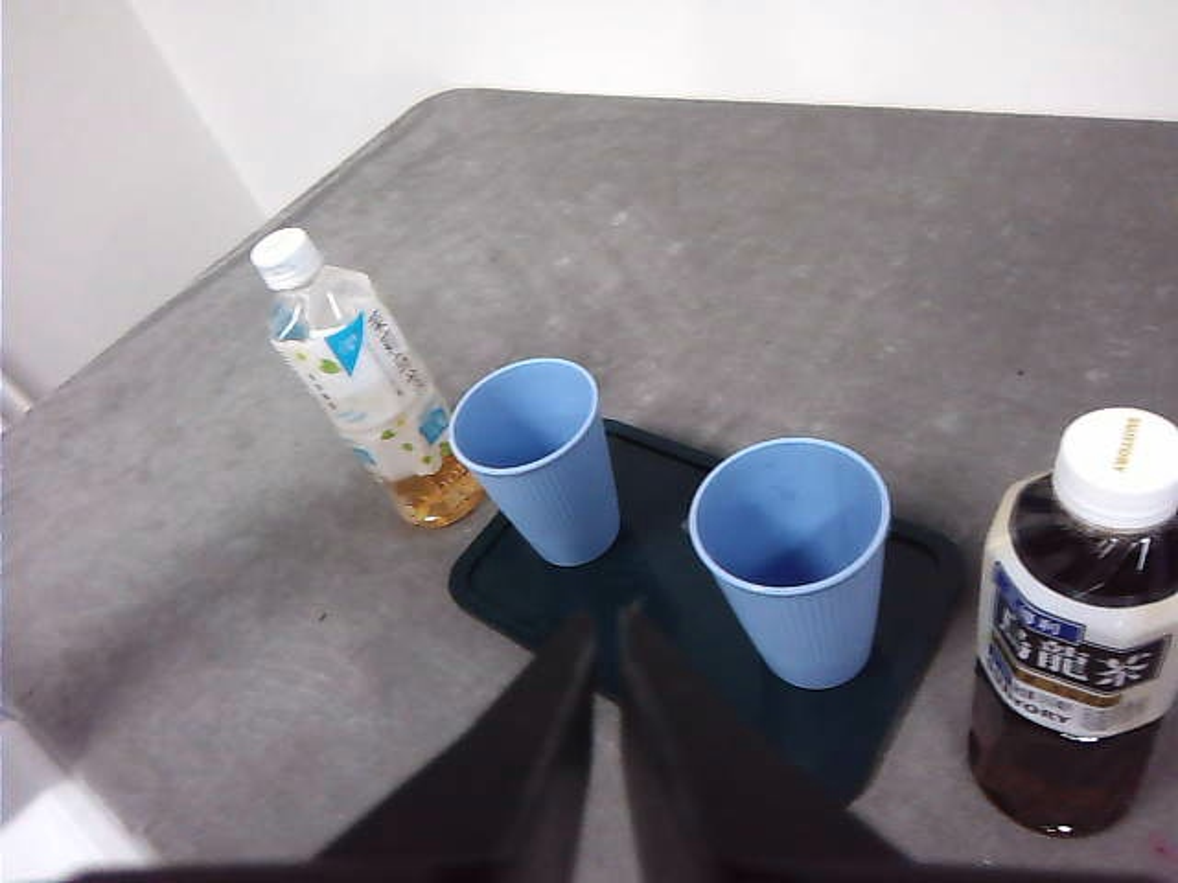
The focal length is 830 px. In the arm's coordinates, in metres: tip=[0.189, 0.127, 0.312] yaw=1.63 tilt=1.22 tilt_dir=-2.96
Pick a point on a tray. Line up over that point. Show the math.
Tray: pixel (836, 731)
Spot straight below the gripper: below the image
Gap right in the image ≈ 0.027 m
Gap up in the image ≈ 0.124 m
Image right, in the arm's axes = (cos(yaw), sin(yaw)) = (cos(1.63), sin(1.63)) = (-0.059, 0.998)
Image up, in the arm's axes = (-sin(yaw), cos(yaw)) = (-0.998, -0.059)
Move = gap right * image right + gap up * image up = 0.027 * (-0.059, 0.998) + 0.124 * (-0.998, -0.059) = (-0.125, 0.020) m
New position = tip + move = (0.189, 0.127) + (-0.125, 0.020) = (0.064, 0.147) m
Distance to move = sqrt((-0.125)^2 + 0.020^2) = 0.127 m
Lined up already (within 0.02 m)? 0.127 >= 0.02, so no
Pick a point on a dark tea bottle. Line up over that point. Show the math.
Dark tea bottle: pixel (1077, 611)
Spot straight below the gripper: below the image
Gap right in the image ≈ 0.100 m
Gap up in the image ≈ 0.070 m
Image right, in the arm's axes = (cos(yaw), sin(yaw)) = (cos(1.63), sin(1.63)) = (-0.059, 0.998)
Image up, in the arm's axes = (-sin(yaw), cos(yaw)) = (-0.998, -0.059)
Move = gap right * image right + gap up * image up = 0.100 * (-0.059, 0.998) + 0.070 * (-0.998, -0.059) = (-0.076, 0.096) m
New position = tip + move = (0.189, 0.127) + (-0.076, 0.096) = (0.113, 0.223) m
Distance to move = sqrt((-0.076)^2 + 0.096^2) = 0.122 m
Lined up already (within 0.02 m)? 0.122 >= 0.02, so no
